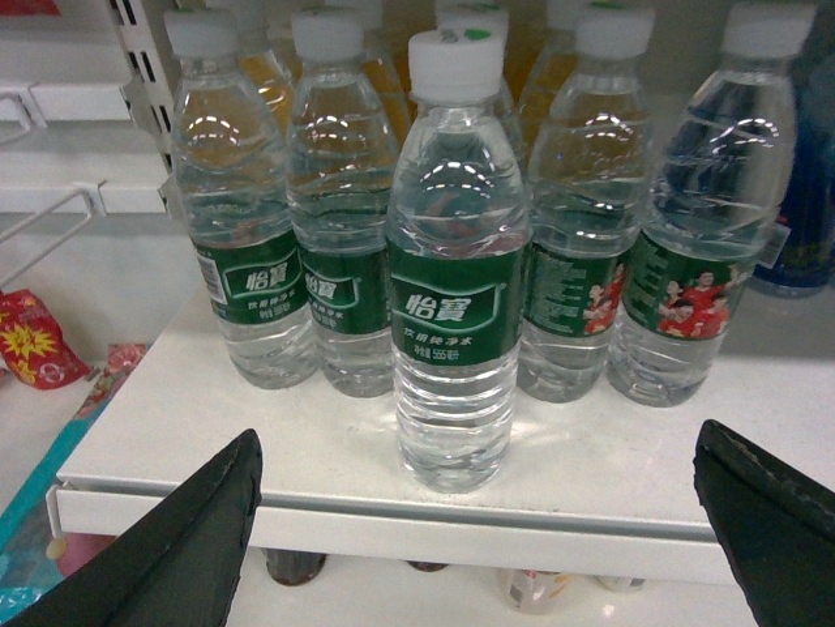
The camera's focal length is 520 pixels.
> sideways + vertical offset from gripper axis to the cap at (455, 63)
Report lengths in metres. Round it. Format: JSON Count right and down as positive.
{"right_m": 0.00, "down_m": -0.06}
